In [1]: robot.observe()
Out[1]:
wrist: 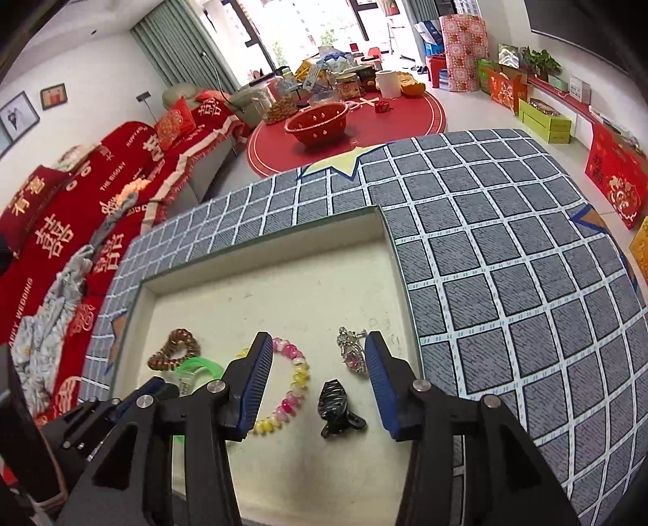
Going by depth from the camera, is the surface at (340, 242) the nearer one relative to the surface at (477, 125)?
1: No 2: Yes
2

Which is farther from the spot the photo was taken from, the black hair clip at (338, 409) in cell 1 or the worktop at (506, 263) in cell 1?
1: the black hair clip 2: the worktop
2

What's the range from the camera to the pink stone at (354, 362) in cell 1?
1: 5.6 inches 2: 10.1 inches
1

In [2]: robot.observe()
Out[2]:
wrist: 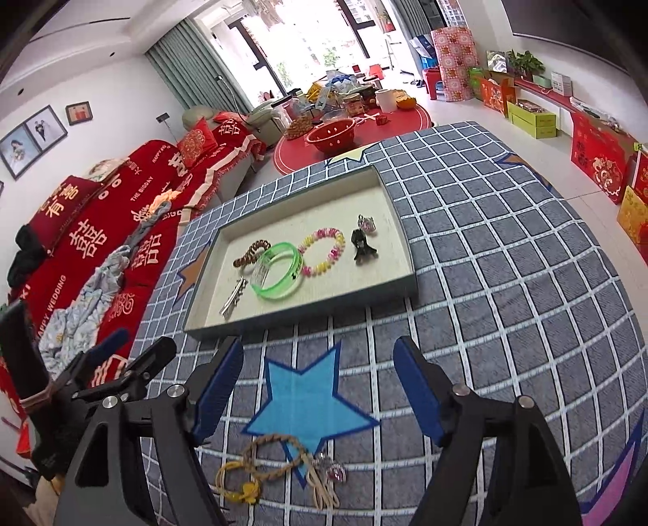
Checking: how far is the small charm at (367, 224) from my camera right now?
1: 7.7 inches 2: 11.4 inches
2

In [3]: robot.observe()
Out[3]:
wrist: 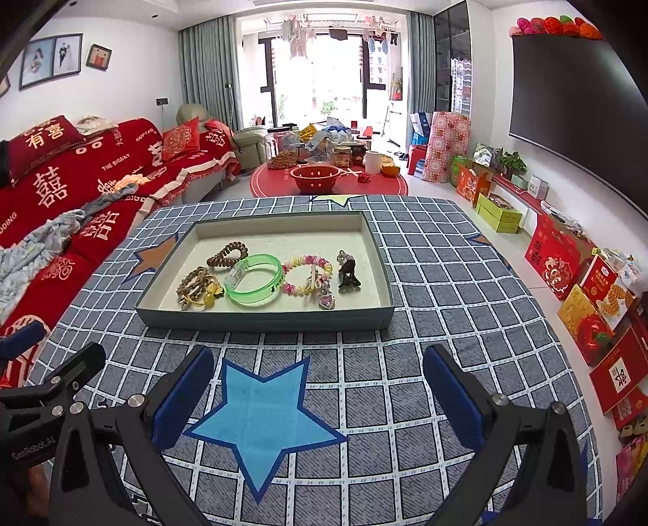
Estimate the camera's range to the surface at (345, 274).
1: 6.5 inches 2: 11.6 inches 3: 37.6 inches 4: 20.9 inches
2

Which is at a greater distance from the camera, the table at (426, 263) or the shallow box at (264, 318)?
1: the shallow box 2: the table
2

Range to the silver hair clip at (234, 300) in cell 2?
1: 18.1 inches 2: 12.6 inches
2

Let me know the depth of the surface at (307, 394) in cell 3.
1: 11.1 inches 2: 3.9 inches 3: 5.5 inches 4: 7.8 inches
4

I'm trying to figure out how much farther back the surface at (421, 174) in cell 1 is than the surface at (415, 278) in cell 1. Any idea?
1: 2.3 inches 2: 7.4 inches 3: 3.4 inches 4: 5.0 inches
1

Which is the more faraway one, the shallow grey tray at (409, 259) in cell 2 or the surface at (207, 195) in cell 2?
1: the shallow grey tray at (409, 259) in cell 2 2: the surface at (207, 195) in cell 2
2

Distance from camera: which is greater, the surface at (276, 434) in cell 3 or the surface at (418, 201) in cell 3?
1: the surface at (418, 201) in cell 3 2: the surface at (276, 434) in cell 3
1

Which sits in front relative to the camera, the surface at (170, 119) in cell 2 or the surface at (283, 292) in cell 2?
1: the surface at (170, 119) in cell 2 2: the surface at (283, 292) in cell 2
2

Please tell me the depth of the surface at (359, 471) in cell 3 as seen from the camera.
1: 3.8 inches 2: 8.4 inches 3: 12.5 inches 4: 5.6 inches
4

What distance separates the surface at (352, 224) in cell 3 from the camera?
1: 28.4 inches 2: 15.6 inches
2

